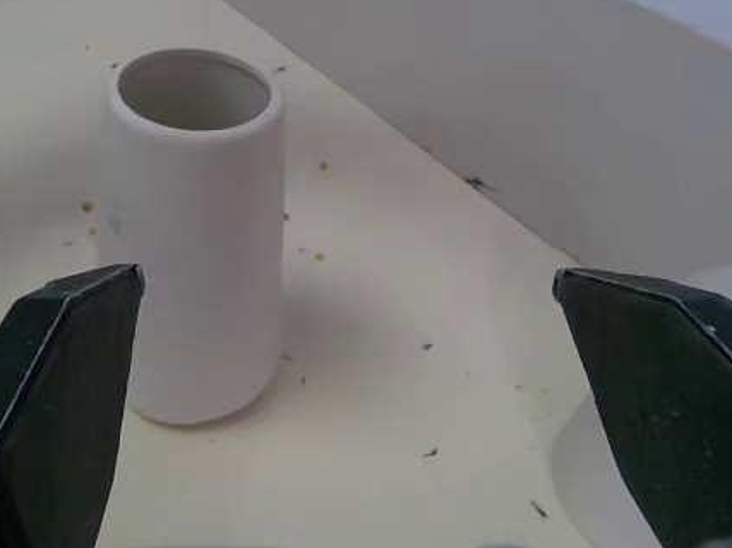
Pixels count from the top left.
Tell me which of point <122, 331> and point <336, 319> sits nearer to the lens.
point <122, 331>

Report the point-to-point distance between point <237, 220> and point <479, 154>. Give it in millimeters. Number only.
296

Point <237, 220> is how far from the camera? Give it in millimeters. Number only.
219

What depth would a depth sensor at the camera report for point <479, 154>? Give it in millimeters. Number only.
481

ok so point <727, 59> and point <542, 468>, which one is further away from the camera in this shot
point <727, 59>

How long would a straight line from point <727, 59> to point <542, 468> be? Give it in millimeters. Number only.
580

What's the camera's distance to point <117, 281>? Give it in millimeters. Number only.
89

